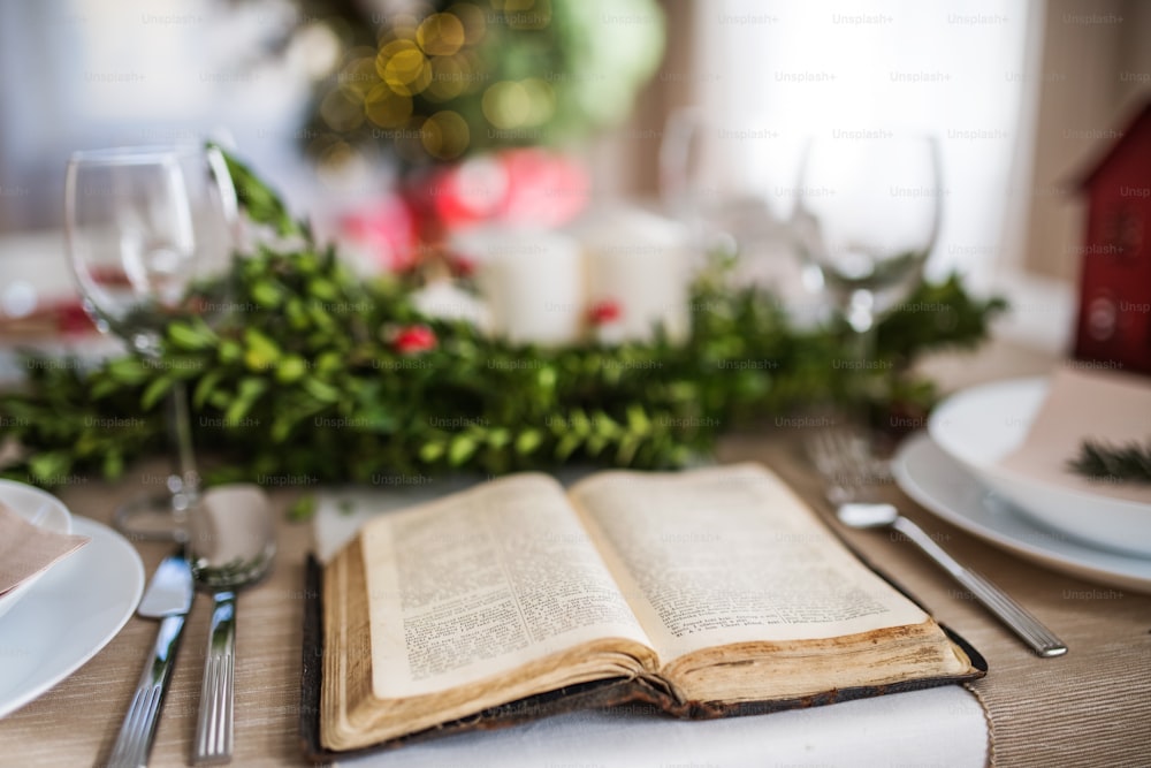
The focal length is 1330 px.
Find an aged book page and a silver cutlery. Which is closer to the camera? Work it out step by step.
Aged book page: at (730, 561), depth: about 59.2 cm
Silver cutlery: at (886, 515), depth: about 67.0 cm
Compare the depths: 59.2 < 67.0
Answer: aged book page
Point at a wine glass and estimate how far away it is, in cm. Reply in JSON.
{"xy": [151, 274], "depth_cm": 65.1}
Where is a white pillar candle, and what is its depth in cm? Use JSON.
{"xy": [639, 272], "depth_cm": 81.0}
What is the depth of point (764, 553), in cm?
60.2
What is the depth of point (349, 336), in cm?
73.3
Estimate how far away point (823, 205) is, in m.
0.71
